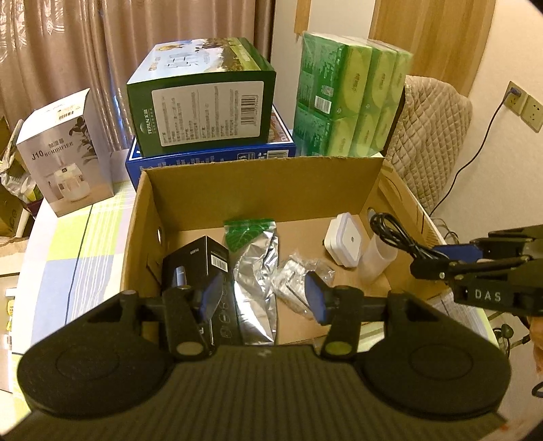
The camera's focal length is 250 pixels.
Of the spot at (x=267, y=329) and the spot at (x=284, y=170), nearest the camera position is the spot at (x=267, y=329).
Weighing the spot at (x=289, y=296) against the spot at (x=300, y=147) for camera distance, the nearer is the spot at (x=289, y=296).
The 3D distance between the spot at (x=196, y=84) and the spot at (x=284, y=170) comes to 162 millimetres.
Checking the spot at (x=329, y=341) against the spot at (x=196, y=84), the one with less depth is the spot at (x=329, y=341).
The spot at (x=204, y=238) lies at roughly 282 millimetres from the camera.
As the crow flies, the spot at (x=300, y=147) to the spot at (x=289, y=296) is 294 millimetres.
